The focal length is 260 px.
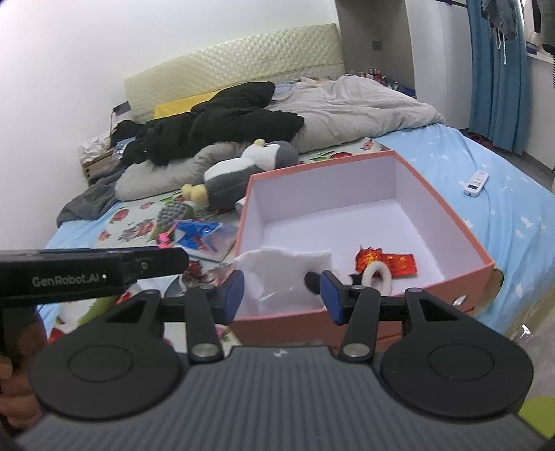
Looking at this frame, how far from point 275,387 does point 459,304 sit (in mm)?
283

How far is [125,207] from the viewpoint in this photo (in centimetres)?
79.5

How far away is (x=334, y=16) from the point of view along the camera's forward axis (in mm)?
1668

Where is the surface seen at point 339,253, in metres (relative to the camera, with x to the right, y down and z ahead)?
(0.104, 0.066, 0.449)

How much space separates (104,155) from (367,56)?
2325 millimetres

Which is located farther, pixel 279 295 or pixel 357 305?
pixel 279 295

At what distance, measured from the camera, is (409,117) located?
2.770ft

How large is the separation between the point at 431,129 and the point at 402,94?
34.7cm

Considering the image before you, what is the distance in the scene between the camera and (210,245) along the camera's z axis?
497 mm

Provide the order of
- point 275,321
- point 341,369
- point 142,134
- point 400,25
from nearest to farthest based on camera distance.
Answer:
point 341,369, point 275,321, point 142,134, point 400,25

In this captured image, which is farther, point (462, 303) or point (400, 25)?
point (400, 25)

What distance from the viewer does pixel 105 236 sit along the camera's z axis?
0.644 m

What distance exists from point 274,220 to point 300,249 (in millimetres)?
115

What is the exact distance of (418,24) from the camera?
131.4 cm

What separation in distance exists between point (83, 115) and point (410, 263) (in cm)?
236.5

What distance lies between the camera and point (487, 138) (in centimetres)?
174.1

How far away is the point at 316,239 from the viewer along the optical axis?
1.608 ft

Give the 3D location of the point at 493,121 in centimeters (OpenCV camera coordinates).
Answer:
(185.4, -83.1, 155.7)

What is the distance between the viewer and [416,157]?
0.674 meters

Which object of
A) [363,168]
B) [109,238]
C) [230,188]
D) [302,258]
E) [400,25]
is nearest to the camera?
[302,258]

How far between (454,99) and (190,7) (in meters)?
2.349

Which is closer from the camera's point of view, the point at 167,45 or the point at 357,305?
the point at 357,305

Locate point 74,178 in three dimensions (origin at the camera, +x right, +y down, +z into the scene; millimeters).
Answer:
(-1625, -300, 1523)
